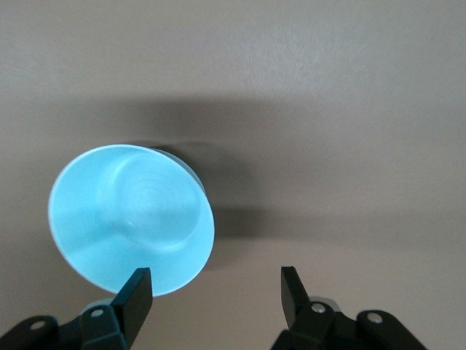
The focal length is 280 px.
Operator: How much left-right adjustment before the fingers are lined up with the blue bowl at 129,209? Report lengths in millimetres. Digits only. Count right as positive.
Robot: -82
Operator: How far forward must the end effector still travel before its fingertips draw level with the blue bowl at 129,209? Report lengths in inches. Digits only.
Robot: 3.6
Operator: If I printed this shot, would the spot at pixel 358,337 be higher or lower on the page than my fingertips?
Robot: lower
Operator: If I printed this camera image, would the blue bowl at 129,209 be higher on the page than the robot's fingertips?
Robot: yes
